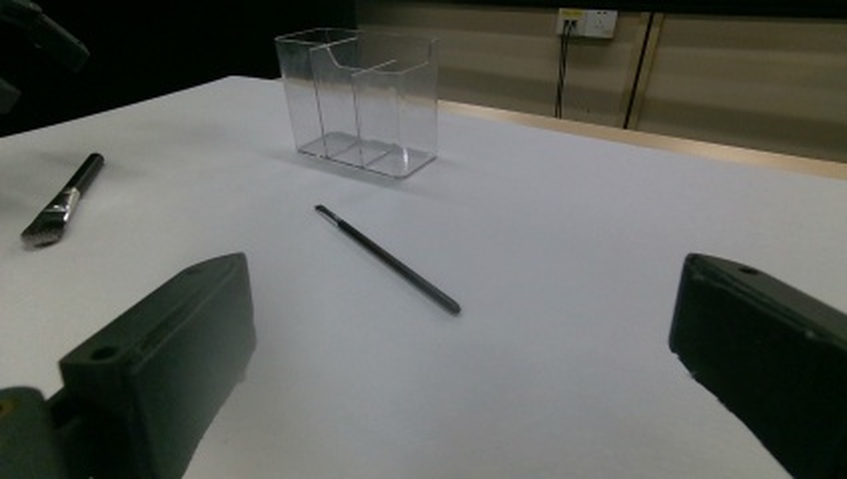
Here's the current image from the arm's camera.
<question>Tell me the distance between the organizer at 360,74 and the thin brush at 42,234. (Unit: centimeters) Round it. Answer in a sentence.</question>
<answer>The straight-line distance between the organizer at 360,74 and the thin brush at 42,234 is 24 cm.</answer>
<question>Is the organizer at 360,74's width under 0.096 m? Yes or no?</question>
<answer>No.</answer>
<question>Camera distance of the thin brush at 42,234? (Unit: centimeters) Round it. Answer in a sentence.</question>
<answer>Measured from the camera, the thin brush at 42,234 is 29 cm away.</answer>
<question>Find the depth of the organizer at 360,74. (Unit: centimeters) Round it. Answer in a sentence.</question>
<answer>The range from the camera to the organizer at 360,74 is 32 cm.</answer>
